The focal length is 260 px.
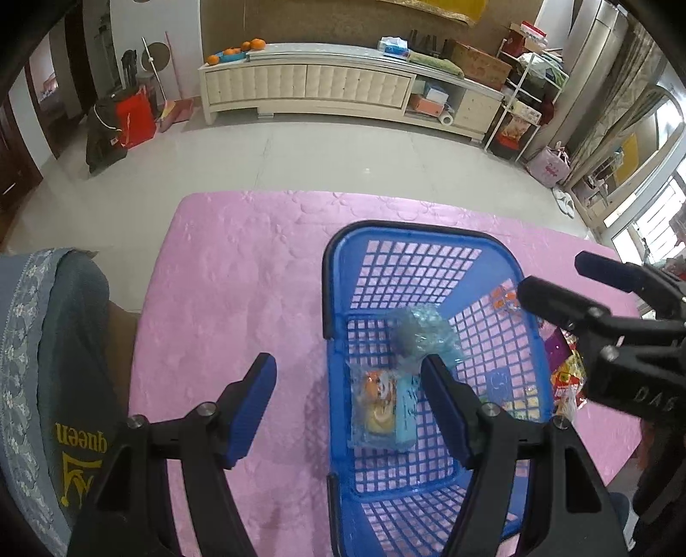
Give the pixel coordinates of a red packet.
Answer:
[565, 381]

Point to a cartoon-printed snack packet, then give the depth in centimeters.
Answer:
(386, 403), 21.9 centimeters

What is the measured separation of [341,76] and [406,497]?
1519mm

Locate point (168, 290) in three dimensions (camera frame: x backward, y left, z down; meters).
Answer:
(-0.279, 0.226, 0.005)

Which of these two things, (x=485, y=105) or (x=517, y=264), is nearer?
(x=517, y=264)

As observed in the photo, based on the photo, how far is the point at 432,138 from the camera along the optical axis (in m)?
1.321

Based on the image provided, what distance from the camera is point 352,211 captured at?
0.373 meters

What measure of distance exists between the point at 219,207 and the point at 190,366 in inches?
9.14

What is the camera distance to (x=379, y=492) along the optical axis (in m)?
0.210

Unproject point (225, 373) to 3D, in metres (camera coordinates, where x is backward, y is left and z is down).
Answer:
(-0.249, 0.129, 0.093)

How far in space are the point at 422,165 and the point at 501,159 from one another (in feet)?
2.465

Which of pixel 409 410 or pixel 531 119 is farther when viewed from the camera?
pixel 531 119

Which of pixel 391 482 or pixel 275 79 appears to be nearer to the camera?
pixel 391 482

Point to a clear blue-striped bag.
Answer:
[418,338]

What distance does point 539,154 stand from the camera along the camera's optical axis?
49.83 inches

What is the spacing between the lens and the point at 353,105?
1179mm

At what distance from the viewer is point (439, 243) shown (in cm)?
21.3

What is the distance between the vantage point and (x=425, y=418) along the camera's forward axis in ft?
0.834

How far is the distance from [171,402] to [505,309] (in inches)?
14.06

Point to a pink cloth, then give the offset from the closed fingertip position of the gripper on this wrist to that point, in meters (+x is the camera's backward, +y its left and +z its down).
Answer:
(240, 274), offset (-0.174, 0.129, -0.050)

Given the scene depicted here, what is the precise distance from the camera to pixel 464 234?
212 mm

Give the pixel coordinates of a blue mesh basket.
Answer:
(420, 230)
